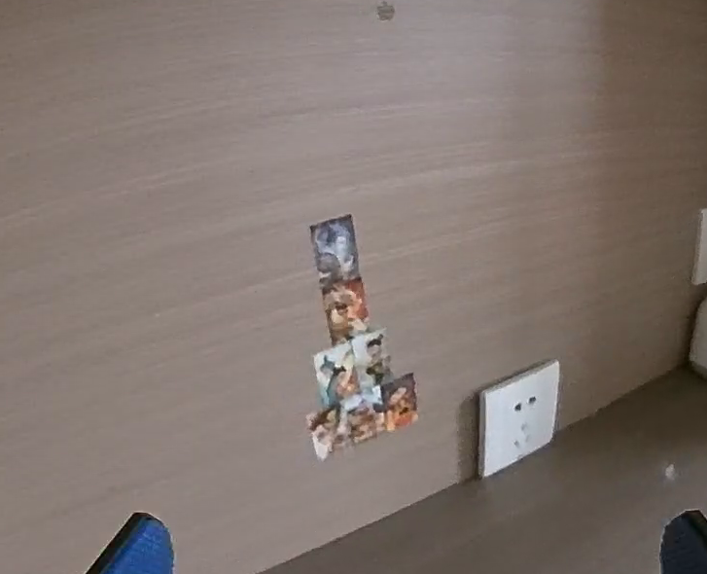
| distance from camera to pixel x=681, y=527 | 9 centimetres. |
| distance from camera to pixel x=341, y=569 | 40 centimetres. |
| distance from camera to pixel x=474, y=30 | 36 centimetres. |
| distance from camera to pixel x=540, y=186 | 42 centimetres. |
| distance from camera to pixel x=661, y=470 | 45 centimetres. |
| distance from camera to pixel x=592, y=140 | 44 centimetres. |
